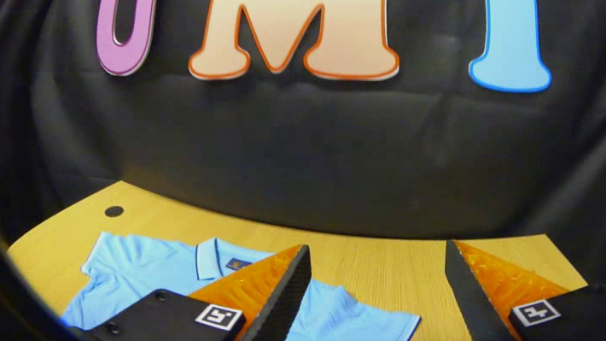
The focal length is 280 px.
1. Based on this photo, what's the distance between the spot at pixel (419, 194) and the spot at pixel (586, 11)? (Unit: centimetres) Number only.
56.8
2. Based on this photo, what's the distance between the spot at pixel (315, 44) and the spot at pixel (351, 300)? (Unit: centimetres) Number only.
44.8
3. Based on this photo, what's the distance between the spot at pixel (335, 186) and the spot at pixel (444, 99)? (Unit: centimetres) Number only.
25.4
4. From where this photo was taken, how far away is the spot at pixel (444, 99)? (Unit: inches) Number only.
14.6
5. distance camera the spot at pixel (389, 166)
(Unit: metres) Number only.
0.444
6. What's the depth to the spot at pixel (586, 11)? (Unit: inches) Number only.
8.2
